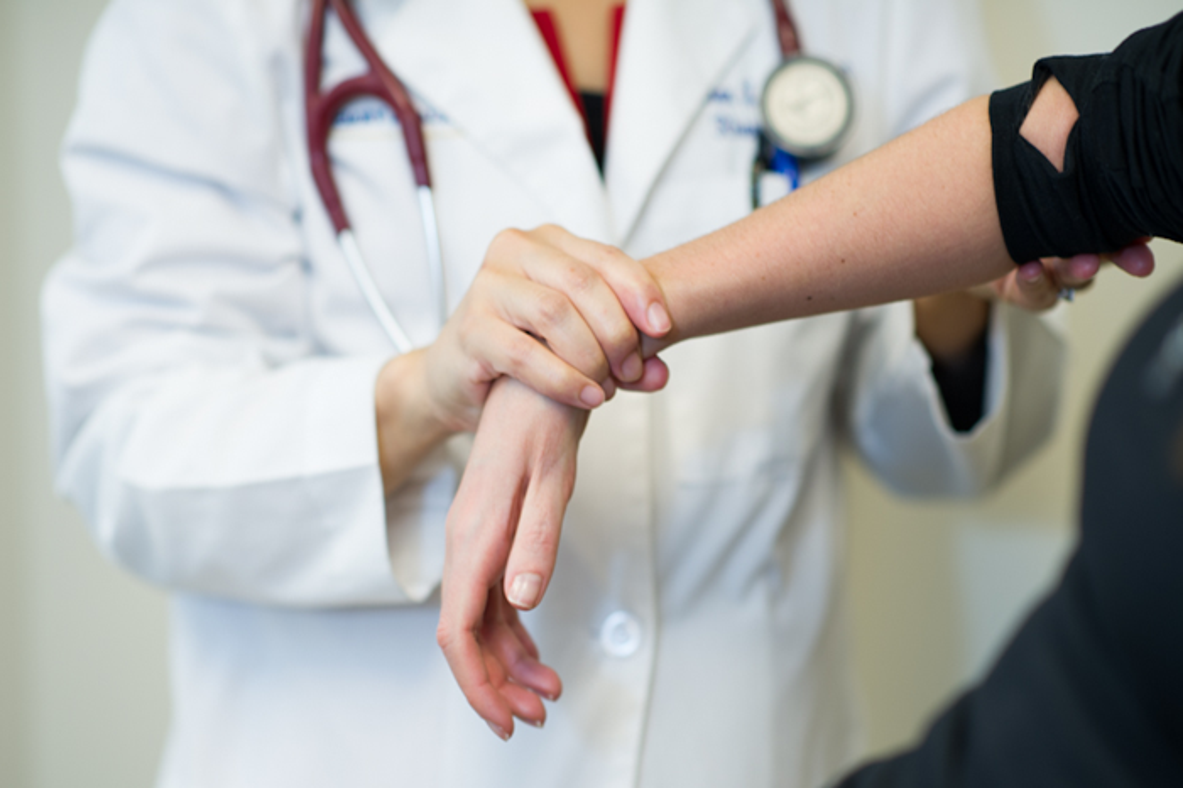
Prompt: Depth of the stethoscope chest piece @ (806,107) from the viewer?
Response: Approx. 523 mm.

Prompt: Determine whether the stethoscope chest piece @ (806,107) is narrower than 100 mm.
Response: Yes.

